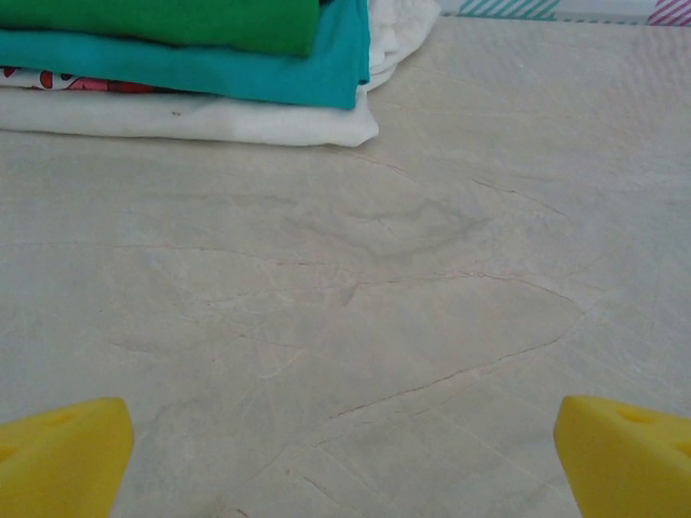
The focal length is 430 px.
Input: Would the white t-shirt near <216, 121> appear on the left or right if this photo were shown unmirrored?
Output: left
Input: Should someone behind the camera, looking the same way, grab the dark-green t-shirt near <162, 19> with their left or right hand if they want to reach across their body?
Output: right
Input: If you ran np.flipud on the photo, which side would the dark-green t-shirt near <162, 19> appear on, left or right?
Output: left
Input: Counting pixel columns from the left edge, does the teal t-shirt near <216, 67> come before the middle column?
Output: yes
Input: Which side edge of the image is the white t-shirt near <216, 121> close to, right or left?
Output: left
